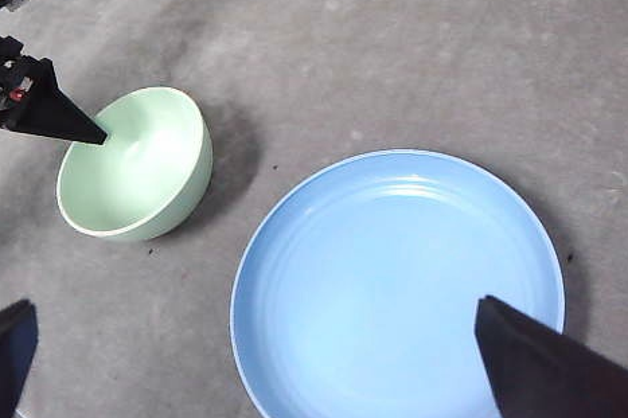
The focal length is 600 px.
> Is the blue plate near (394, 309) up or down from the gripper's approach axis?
down
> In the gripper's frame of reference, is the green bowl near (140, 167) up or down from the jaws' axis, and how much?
down: 11.6 cm
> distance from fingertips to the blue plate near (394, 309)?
27.0 cm
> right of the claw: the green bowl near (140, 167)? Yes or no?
no
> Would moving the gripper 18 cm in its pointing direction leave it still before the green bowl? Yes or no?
yes
